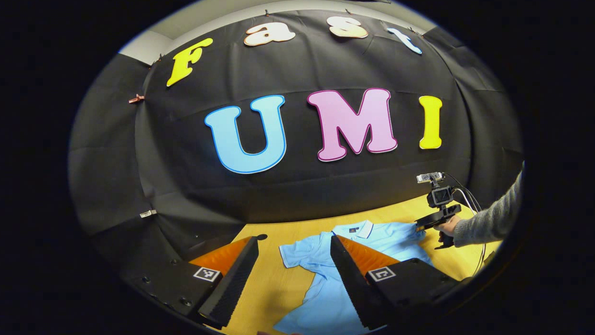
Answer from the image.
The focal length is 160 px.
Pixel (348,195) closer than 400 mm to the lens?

no

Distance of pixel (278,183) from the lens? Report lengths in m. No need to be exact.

about 0.61 m

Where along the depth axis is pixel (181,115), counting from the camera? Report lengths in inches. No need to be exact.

about 21 in

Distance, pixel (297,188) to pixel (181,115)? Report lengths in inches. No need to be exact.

about 26 in

